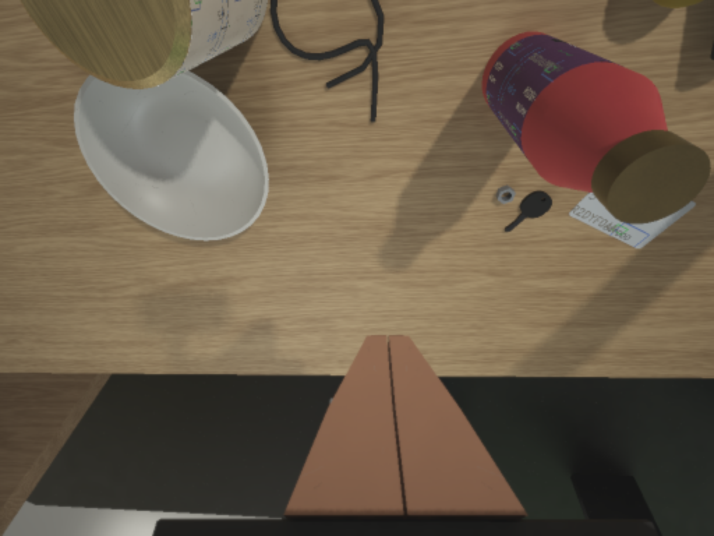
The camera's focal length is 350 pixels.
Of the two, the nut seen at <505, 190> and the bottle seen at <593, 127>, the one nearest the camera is the bottle.
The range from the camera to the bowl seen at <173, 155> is 29.2 cm.
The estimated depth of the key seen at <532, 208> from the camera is 30.3 cm.
